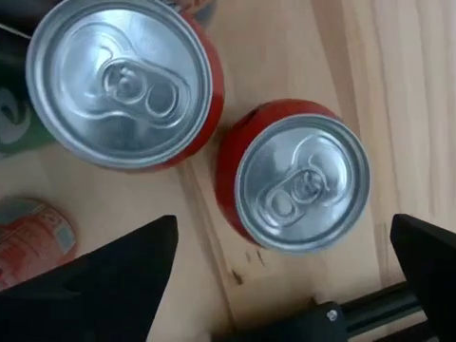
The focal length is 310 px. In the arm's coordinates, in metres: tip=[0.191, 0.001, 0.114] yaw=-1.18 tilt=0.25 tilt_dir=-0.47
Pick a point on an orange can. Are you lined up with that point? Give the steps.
Orange can: at (9, 249)
Where the gripper would land: (286, 221)
Offset right in the picture ≈ -0.125 m
Offset up in the picture ≈ -0.027 m
Picture right, in the arm's axes = (cos(yaw), sin(yaw)) = (cos(-1.18), sin(-1.18)) = (0.381, -0.925)
Picture up, in the arm's axes = (-sin(yaw), cos(yaw)) = (0.925, 0.381)
Move = offset right · picture right + offset up · picture up = -0.125 · (0.381, -0.925) + (-0.027) · (0.925, 0.381) = (-0.073, 0.105) m
New position = tip + move = (0.191, 0.001) + (-0.073, 0.105) = (0.118, 0.106) m
Length of the move = √((-0.073)² + 0.105²) = 0.128 m
Lined up (within 0.02 m)? 0.128 ≥ 0.02, so no
